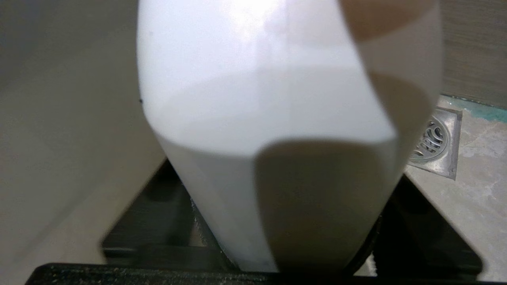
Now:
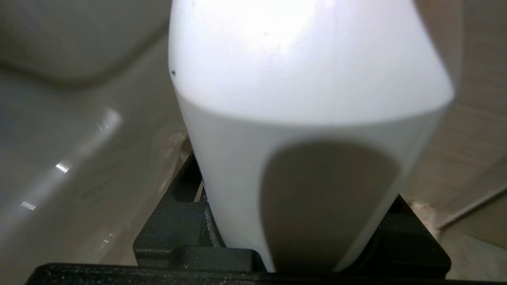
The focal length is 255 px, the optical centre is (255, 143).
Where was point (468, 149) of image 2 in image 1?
out of view
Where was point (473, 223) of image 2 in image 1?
out of view
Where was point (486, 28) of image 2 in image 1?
out of view
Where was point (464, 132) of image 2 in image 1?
out of view
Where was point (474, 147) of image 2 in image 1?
out of view
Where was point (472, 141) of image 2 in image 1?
out of view
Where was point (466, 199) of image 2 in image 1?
out of view
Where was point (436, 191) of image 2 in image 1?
out of view
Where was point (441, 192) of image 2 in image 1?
out of view
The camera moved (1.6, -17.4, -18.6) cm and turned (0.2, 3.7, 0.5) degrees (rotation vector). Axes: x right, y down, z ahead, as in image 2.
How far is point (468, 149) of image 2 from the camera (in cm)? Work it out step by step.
Match in image 1: out of view, so can't triangulate
Depth by eye ≈ 29.9 cm
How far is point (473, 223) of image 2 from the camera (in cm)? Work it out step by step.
Match in image 1: out of view, so can't triangulate
Depth by eye ≈ 35.1 cm
